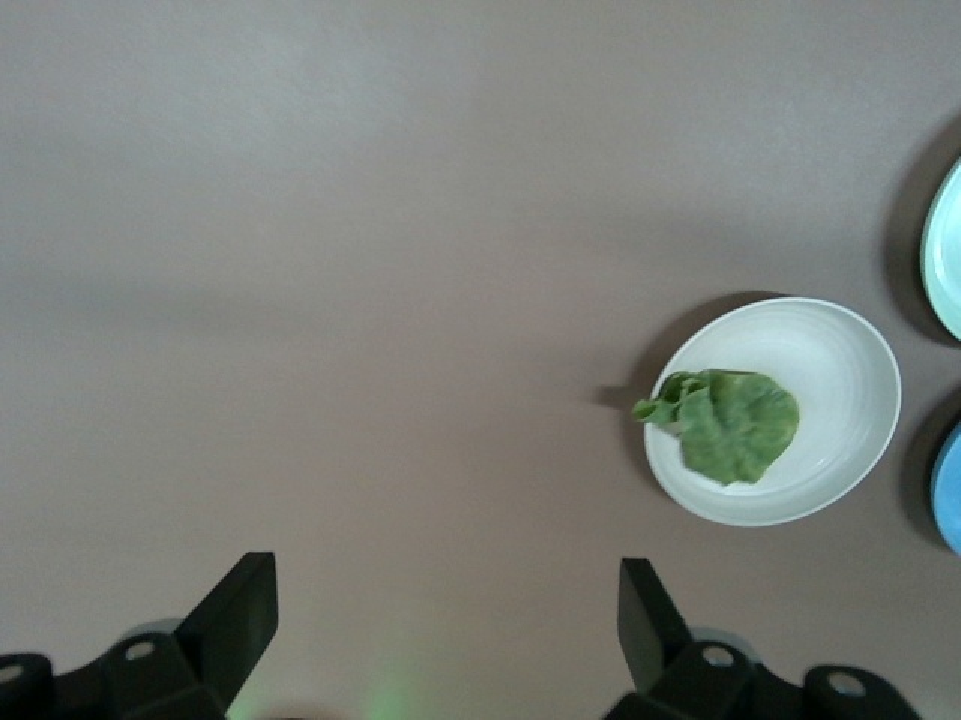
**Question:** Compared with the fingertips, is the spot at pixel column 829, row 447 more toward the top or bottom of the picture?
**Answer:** top

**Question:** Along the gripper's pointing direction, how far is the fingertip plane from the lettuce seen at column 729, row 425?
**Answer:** about 0.303 metres

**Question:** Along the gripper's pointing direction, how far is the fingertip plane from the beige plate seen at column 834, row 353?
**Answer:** about 0.294 metres

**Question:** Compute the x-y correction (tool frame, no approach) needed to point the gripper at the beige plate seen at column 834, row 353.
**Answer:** 0.283 metres to the right; 0.047 metres up

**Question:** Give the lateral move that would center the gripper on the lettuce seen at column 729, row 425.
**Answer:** 0.206 metres to the right

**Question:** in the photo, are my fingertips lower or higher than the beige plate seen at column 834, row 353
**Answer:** lower

